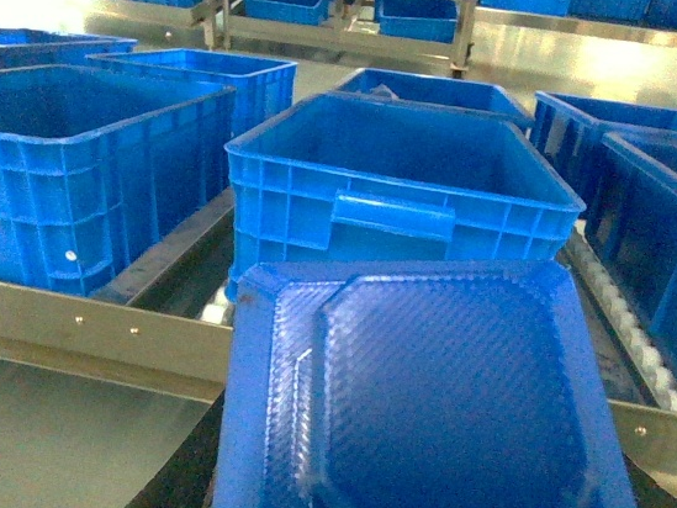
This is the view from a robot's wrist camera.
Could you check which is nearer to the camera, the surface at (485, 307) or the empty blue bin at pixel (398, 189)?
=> surface at (485, 307)
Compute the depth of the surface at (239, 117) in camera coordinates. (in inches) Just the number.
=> 37.2
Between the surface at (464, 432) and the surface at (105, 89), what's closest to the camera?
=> surface at (464, 432)
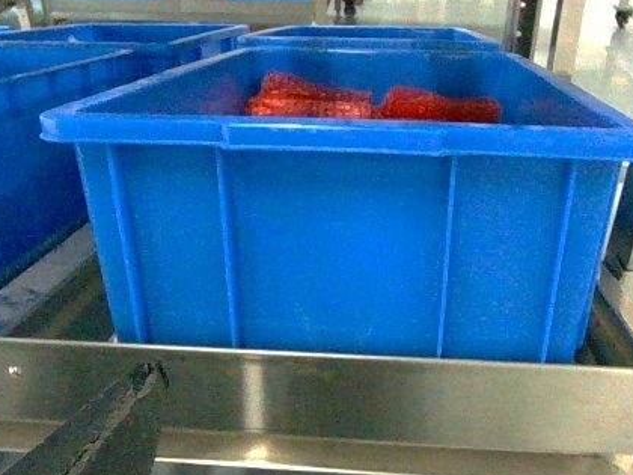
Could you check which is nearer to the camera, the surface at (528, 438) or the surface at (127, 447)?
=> surface at (127, 447)
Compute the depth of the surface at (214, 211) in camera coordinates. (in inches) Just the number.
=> 14.4
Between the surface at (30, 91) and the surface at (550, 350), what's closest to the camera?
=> surface at (550, 350)
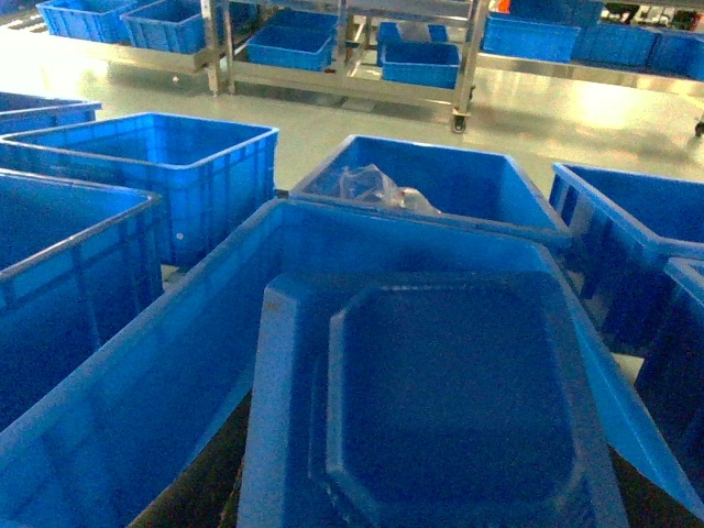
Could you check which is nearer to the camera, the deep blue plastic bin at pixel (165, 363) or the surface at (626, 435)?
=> surface at (626, 435)
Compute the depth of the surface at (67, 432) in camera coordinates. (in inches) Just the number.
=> 8.8
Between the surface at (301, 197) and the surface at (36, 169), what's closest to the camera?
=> surface at (301, 197)
